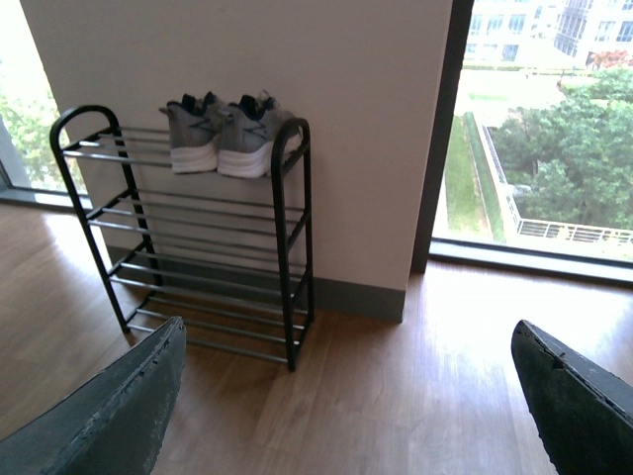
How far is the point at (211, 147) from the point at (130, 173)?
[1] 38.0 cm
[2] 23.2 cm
1
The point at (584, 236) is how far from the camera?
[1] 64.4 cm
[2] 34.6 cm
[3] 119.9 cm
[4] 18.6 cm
3
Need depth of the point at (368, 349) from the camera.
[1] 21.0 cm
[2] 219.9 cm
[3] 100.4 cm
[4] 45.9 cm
3
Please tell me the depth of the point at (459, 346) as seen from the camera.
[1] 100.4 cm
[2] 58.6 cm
1
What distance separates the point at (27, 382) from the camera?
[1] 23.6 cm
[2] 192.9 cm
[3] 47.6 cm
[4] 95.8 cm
4
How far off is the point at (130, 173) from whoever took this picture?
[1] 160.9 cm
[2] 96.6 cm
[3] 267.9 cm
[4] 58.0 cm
2
